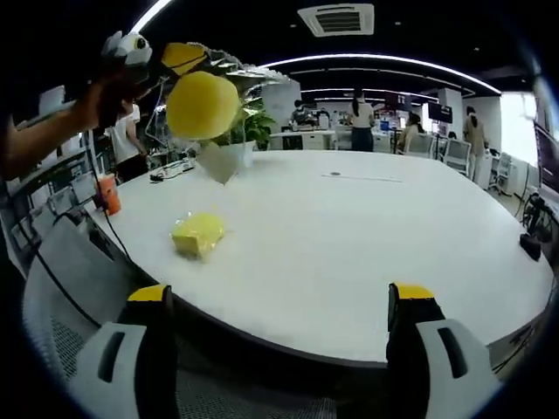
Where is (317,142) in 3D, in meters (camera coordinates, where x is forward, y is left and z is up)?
(3.193, -0.667, 1.153)

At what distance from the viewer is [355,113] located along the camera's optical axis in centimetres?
233.1

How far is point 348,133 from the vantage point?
2.879 meters

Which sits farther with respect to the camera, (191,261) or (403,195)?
(403,195)

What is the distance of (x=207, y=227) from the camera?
0.992 ft

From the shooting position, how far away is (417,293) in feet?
0.243

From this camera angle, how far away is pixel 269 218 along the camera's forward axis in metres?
0.398

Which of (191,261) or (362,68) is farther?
(362,68)

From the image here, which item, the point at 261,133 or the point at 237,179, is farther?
the point at 261,133

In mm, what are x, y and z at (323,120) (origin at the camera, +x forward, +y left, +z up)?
(4966, -1265, 2521)

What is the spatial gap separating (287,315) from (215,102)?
239 millimetres

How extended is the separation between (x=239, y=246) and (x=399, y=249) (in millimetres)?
277

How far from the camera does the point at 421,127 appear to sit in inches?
71.29

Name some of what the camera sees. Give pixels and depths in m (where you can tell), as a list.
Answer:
- clear bag (199,234)
- white tabletop (349,244): 0.288 m

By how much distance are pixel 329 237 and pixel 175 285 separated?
0.269 m

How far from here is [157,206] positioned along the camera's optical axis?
0.539 m

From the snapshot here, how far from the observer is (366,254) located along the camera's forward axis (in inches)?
10.24

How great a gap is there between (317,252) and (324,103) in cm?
642.4
